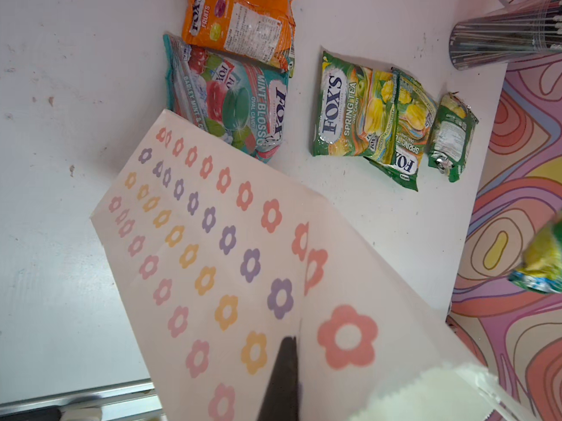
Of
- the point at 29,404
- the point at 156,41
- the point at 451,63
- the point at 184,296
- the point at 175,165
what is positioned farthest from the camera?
the point at 451,63

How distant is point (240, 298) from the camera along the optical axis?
0.404ft

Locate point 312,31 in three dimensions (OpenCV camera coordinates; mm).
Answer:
(45, -235, 388)

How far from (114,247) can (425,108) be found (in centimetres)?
50.4

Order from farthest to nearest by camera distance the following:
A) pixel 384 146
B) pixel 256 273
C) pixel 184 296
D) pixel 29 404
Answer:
pixel 384 146 → pixel 29 404 → pixel 184 296 → pixel 256 273

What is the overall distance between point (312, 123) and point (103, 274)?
320 millimetres

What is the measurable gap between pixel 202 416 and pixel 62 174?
0.29 meters

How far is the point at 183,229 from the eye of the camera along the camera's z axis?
0.549ft

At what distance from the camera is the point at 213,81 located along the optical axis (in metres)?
0.32

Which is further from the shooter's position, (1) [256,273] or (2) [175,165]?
(2) [175,165]

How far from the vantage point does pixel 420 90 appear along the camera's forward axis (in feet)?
1.58

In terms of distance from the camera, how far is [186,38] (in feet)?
1.01

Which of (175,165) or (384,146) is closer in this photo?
(175,165)

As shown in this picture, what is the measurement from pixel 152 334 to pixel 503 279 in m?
0.79

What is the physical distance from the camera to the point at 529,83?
25.61 inches

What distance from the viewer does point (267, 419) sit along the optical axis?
6.8 cm

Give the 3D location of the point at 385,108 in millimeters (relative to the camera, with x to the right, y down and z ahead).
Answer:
(165, -150, 438)

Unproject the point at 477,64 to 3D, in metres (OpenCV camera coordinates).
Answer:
(0.380, -0.264, 0.524)

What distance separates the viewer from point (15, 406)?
0.35 meters

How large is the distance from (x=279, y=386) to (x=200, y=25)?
0.33 m

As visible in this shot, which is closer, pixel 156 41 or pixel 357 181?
pixel 156 41

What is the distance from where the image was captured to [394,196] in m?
0.54

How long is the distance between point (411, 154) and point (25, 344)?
0.57m
